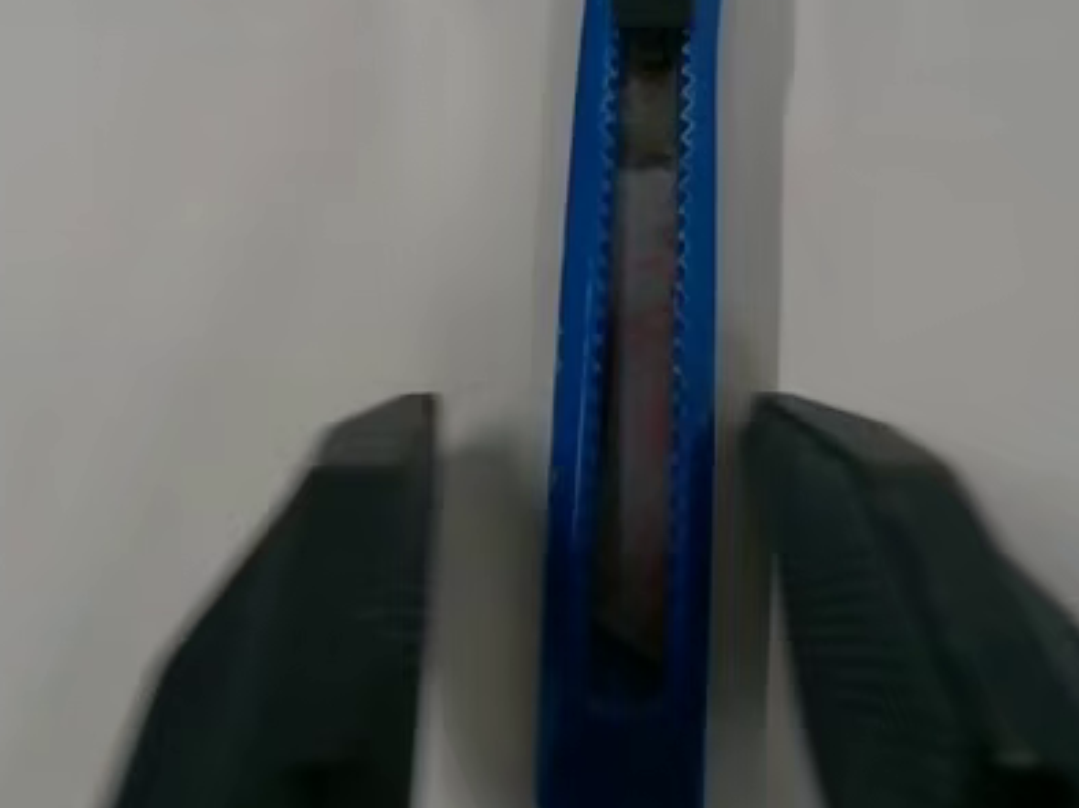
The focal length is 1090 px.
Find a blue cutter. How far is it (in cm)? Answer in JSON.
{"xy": [631, 442], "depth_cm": 10.7}
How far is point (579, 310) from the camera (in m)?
0.11
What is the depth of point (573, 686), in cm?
9.6
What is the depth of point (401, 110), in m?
0.12
